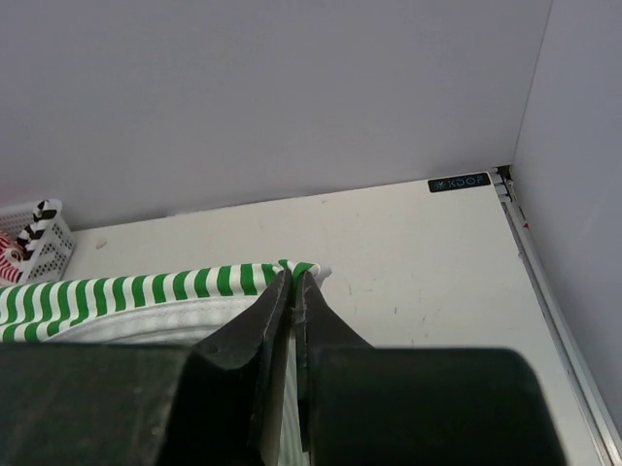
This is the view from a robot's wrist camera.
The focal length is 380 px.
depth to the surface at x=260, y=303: 0.108 m
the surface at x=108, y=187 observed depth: 0.792 m
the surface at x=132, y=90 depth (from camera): 0.607 m
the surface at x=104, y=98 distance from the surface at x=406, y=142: 0.519 m
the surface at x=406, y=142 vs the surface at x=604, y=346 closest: the surface at x=604, y=346
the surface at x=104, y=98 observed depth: 0.618 m
